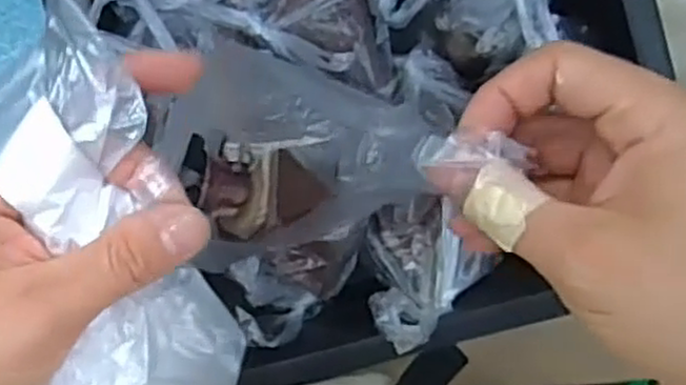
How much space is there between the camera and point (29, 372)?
0.226m

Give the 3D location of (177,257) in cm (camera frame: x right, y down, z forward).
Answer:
(-5.1, 2.0, 22.9)

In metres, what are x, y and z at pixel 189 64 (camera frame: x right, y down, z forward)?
(-0.055, -0.046, 0.268)

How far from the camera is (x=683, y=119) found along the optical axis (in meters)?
0.221

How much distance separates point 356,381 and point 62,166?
0.896 ft

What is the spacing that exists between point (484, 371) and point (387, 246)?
5.49 inches

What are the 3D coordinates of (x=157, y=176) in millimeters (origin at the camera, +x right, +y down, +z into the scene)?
(-59, -5, 238)

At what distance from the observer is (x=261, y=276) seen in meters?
0.475

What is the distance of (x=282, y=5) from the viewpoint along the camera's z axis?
1.447 ft

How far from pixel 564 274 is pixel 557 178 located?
0.058m

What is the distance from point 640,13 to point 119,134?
310 millimetres

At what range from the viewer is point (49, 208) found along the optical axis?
22.8 cm

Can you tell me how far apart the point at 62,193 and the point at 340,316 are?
11.86 inches

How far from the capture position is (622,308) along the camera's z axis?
8.84 inches

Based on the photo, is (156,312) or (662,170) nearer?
(662,170)

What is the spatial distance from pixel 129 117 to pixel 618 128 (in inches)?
5.58

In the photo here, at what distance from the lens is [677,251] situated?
0.218m

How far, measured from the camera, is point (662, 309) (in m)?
0.220

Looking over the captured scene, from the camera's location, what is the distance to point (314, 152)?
412 mm
